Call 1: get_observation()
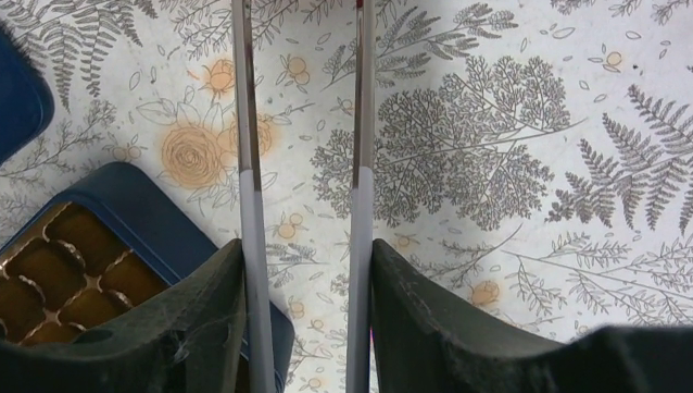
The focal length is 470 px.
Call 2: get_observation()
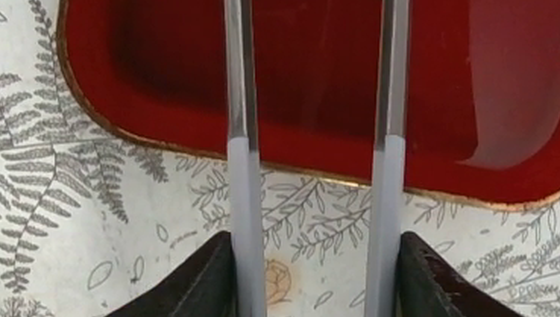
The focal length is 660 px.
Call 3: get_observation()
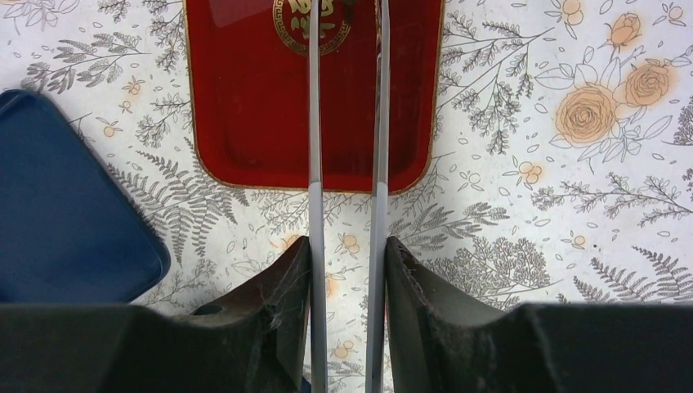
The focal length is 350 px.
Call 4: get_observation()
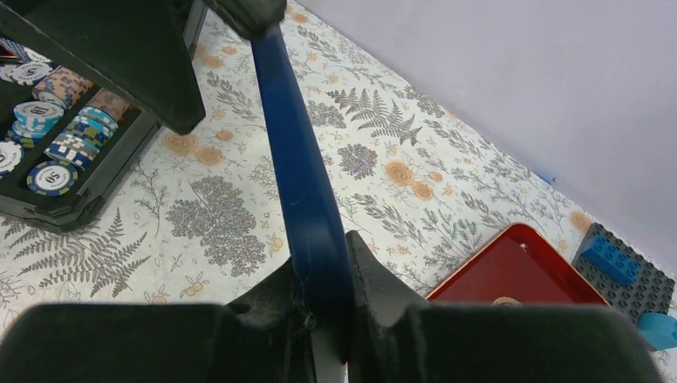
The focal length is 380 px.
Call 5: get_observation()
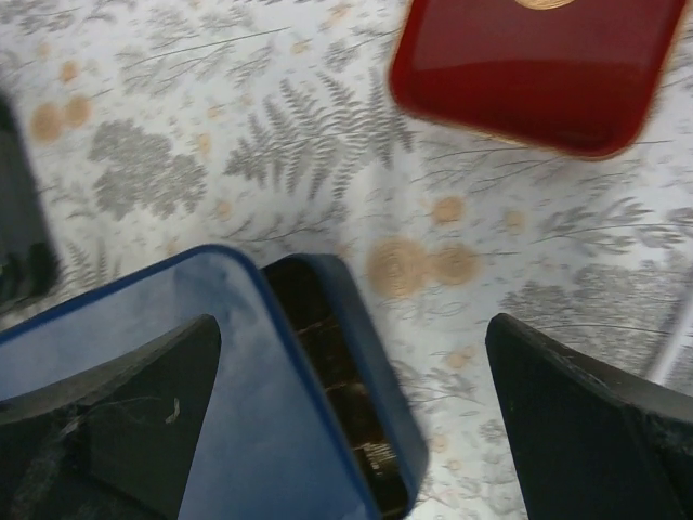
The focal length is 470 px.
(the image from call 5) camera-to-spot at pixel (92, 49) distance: 43.0 cm.
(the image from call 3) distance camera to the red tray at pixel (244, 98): 26.0 cm.
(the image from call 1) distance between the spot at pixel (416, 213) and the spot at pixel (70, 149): 22.9 cm.
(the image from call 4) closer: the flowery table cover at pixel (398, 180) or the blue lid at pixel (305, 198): The blue lid.
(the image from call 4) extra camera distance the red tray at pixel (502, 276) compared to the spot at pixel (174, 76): 32.0 cm.
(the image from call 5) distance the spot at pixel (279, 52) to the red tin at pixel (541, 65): 19.6 cm.
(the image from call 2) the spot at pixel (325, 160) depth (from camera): 20.2 cm.
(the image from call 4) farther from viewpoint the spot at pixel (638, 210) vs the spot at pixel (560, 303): The spot at pixel (638, 210).
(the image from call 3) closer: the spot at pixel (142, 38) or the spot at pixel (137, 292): The spot at pixel (142, 38).
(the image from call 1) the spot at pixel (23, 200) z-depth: 30.8 cm.
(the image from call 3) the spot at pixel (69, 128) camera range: 27.8 cm.
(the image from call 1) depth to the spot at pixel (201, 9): 25.9 cm.
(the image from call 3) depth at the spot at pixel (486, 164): 25.8 cm.
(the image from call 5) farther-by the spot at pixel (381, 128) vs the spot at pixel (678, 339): 5.9 cm.
